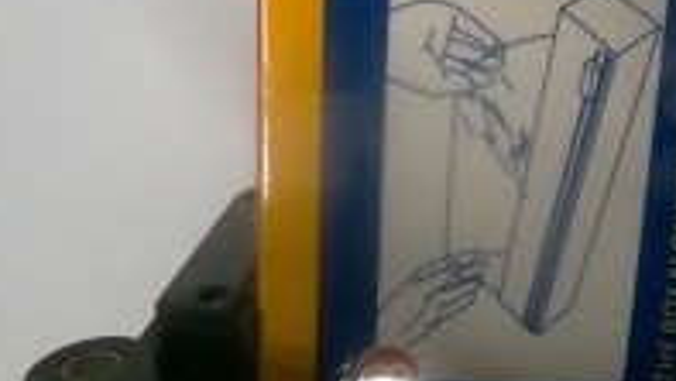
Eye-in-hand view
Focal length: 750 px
Find the depth of the point at (331, 84). Report lengths in cm. Number only.
=> 6.5
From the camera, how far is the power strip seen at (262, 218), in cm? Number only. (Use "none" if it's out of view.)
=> none
Find the box. Give the pixel, then the depth in cm. (Use "none" if it's out of view.)
=> (588, 183), 6.3 cm
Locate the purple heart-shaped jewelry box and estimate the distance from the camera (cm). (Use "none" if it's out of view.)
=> none
